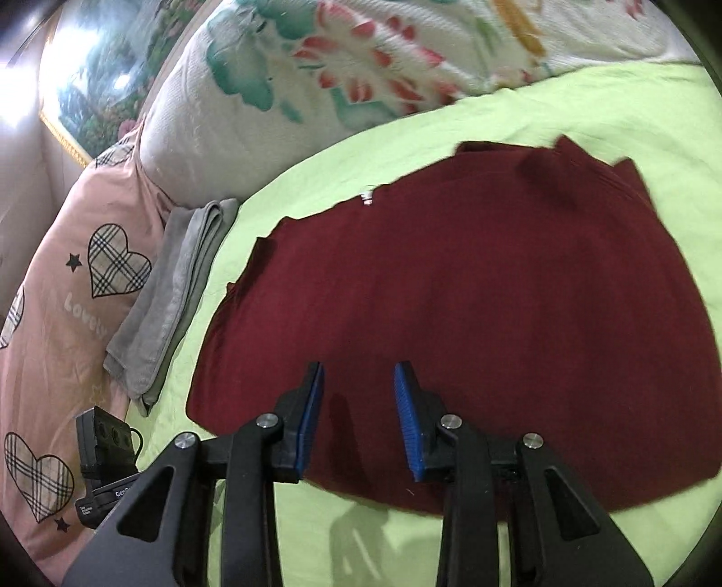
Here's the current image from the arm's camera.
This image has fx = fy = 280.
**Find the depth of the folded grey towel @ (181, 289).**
About 459 mm.

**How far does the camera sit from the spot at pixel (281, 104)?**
About 352 mm.

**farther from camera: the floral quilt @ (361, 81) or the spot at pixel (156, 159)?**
The spot at pixel (156, 159).

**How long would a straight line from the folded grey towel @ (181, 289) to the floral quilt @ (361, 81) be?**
About 474 mm.

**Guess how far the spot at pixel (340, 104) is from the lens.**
About 343 mm.

